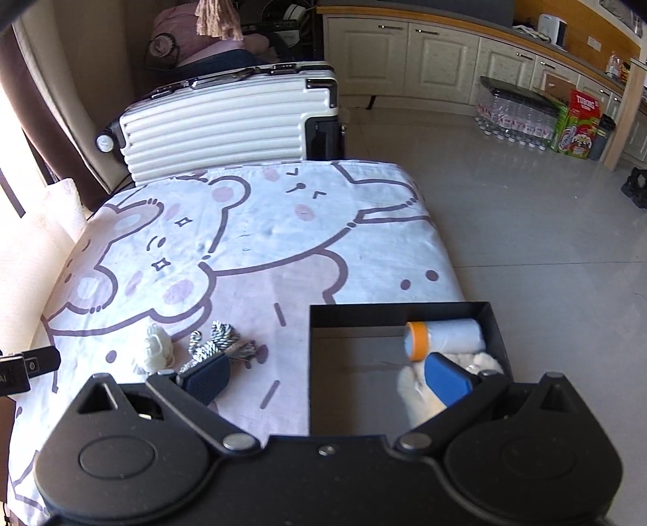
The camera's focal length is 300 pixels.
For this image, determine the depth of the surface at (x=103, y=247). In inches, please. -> 18.5
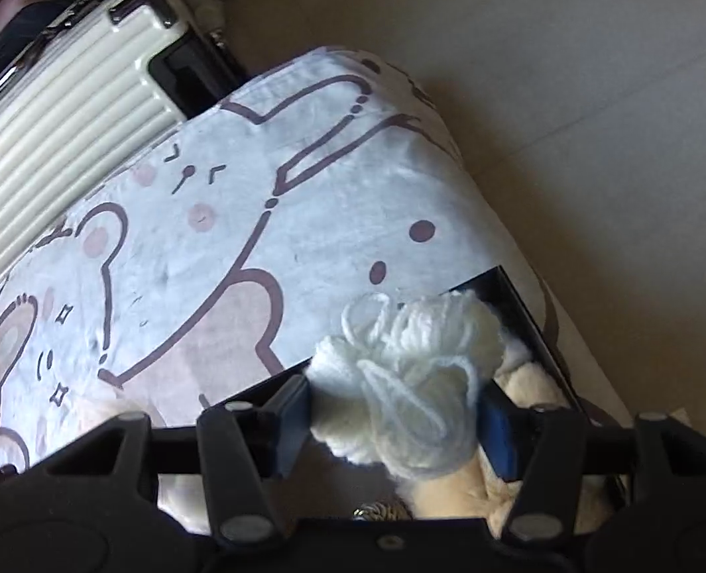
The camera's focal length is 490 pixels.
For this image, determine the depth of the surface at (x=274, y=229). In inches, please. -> 16.6
